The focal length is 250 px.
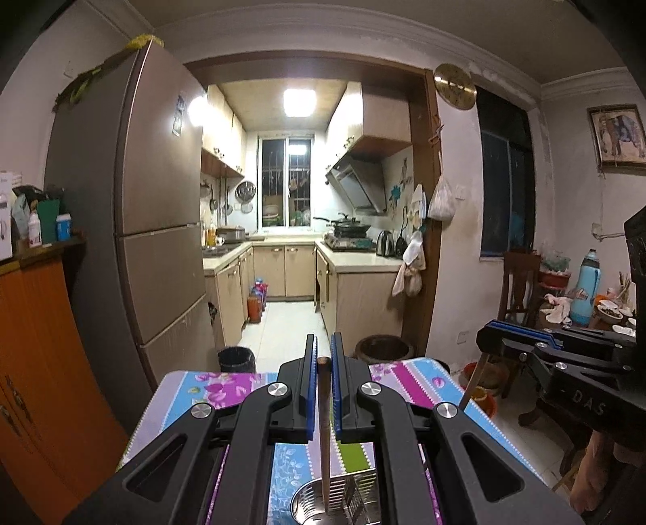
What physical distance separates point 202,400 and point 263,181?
3281 mm

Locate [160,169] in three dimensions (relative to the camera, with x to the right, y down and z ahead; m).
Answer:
(-0.568, -0.373, 0.683)

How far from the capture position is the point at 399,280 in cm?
154.6

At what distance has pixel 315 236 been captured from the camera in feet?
10.625

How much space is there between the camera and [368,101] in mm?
1367

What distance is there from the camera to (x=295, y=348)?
210.6 centimetres

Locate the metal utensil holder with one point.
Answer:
[339, 501]

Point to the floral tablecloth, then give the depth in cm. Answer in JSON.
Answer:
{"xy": [226, 388], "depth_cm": 53.9}

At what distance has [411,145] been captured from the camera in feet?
5.018

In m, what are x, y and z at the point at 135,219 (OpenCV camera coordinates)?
(-0.569, -0.170, 0.589)

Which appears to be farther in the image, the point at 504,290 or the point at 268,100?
the point at 268,100

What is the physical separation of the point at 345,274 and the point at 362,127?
994 millimetres

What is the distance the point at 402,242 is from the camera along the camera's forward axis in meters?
1.789

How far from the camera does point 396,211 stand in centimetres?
191.8

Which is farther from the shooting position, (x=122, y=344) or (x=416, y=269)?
(x=416, y=269)

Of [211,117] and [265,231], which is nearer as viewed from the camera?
[211,117]

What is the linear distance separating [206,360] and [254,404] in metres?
1.231

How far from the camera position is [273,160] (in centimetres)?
322.4

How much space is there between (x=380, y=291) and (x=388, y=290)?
5.8 cm
